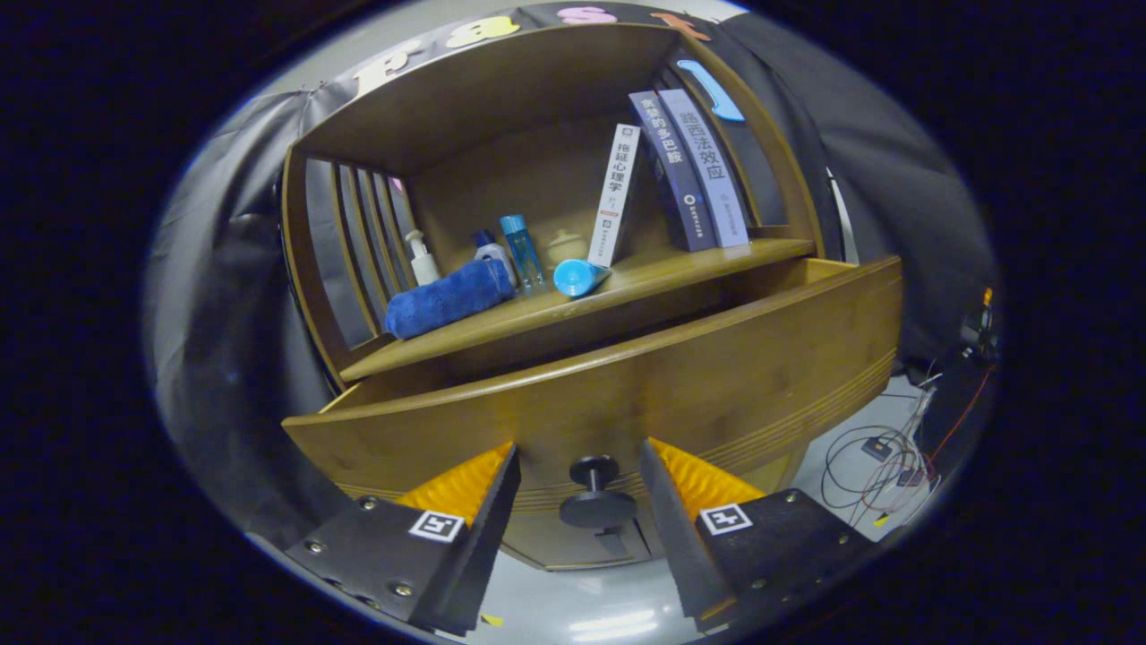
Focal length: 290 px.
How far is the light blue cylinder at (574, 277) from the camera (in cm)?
23.7
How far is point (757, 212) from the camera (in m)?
0.293
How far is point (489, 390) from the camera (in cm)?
13.5
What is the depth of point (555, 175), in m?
0.498
